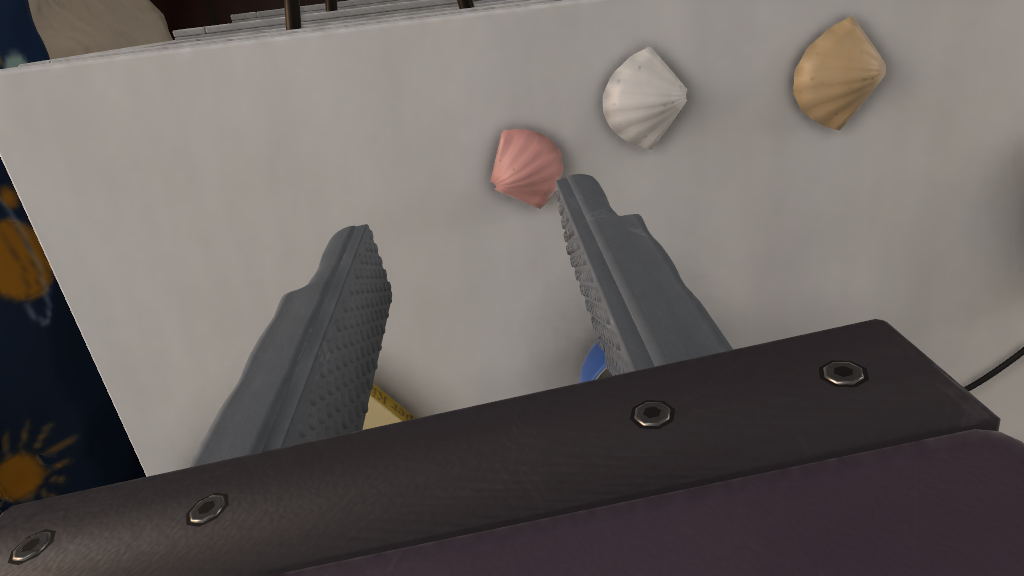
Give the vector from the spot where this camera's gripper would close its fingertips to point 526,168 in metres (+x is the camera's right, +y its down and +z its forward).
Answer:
(0.019, -0.047, 0.140)

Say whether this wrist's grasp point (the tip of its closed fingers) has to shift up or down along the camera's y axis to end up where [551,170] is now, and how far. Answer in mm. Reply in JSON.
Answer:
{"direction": "up", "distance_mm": 47}

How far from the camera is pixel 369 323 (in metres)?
0.159

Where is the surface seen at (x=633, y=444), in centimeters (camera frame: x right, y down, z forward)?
(1.3, 1.6, 6.5)

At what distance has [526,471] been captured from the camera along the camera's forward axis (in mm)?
65

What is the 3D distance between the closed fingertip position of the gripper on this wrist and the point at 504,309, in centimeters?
18.8

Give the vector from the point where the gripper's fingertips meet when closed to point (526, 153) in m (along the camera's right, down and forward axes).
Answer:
(0.019, -0.055, 0.140)

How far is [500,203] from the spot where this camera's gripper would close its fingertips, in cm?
16.2

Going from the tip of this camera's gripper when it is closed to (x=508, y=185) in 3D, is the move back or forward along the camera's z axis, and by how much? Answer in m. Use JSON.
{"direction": "forward", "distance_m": 0.144}

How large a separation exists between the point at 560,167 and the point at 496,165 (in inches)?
1.33

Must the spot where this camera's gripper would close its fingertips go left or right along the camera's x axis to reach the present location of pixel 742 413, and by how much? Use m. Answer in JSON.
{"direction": "right", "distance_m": 0.036}

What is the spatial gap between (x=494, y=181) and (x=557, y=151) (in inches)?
1.43

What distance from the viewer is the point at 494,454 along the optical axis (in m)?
0.069

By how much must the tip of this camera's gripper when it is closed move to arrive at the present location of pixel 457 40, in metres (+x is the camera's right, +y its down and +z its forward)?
(-0.015, -0.106, 0.123)

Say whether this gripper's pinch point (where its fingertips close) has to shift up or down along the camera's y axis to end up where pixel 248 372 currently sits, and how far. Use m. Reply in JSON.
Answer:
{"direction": "down", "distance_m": 0.030}

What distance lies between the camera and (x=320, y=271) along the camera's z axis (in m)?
0.155

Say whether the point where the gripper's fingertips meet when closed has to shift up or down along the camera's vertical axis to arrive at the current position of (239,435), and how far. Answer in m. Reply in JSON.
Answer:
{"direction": "down", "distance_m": 0.037}

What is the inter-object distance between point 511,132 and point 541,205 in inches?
1.67

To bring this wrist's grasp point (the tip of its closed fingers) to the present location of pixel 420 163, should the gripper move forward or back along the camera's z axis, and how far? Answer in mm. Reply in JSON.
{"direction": "forward", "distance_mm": 147}

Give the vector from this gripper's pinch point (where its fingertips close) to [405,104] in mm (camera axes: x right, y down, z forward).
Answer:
(-42, -78, 134)
